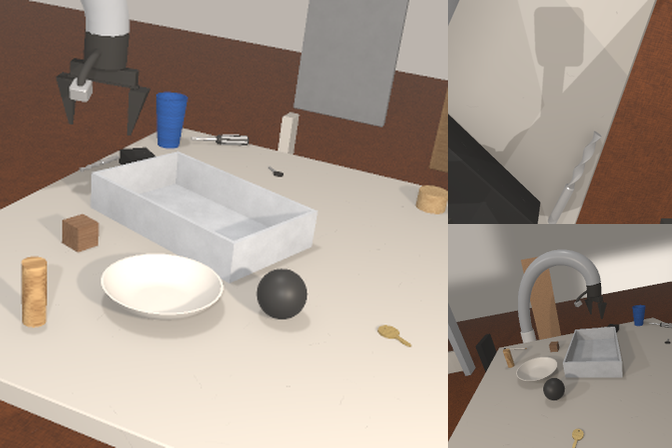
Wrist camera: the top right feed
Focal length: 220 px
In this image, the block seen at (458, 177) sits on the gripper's left.
